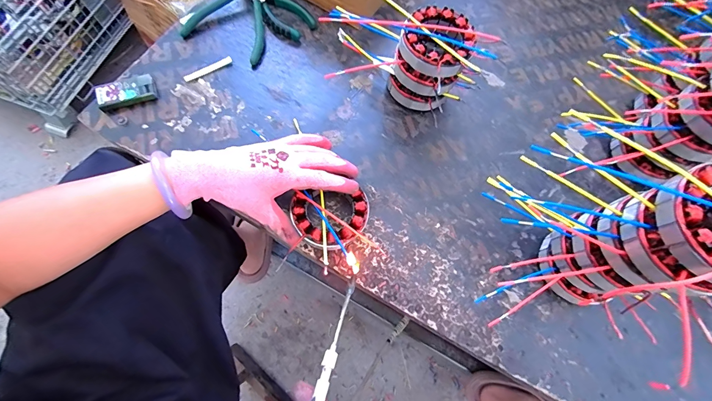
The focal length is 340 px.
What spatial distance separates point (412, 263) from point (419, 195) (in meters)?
0.086

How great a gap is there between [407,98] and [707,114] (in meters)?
0.313

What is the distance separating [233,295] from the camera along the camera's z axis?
90.2cm

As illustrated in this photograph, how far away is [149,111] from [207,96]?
0.074m

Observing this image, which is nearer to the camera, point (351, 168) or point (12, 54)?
point (351, 168)

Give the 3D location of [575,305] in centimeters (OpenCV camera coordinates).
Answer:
(25.5, 12.2, 38.9)

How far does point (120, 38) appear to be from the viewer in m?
1.029

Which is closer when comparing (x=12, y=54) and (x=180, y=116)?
(x=180, y=116)

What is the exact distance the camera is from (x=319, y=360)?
0.853m

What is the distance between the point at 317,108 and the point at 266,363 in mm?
676

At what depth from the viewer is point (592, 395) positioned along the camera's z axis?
0.356 metres

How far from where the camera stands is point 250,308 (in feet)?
2.927

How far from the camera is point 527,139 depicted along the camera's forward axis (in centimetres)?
46.6

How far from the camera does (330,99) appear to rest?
18.11 inches

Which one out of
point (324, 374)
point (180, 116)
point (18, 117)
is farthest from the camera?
point (18, 117)

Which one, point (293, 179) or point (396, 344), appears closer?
point (293, 179)

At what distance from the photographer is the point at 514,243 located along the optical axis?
41.2 centimetres

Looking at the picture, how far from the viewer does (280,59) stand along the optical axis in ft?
1.566

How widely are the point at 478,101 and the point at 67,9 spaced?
3.549 feet

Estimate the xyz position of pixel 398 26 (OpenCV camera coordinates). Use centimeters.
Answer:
(4.9, -20.1, 38.8)

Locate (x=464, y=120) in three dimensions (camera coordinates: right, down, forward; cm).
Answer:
(15.0, -11.2, 46.6)

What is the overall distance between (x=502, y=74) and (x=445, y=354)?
1.882 feet

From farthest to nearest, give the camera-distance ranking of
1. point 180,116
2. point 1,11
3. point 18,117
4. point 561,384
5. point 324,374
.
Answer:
1. point 18,117
2. point 1,11
3. point 180,116
4. point 561,384
5. point 324,374
